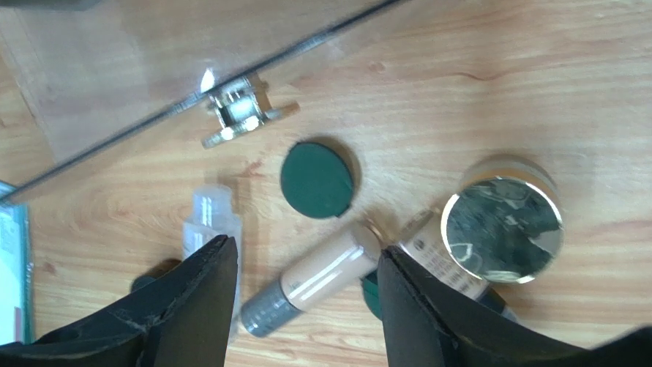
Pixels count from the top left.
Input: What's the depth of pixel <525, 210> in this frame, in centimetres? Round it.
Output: 22 centimetres
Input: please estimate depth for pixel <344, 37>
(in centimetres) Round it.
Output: 28 centimetres
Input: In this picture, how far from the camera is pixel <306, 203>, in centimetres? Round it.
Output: 31 centimetres
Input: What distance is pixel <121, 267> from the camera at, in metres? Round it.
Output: 0.41 metres
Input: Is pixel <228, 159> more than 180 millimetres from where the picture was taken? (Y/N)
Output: Y
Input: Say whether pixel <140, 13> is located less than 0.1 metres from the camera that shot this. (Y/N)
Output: N
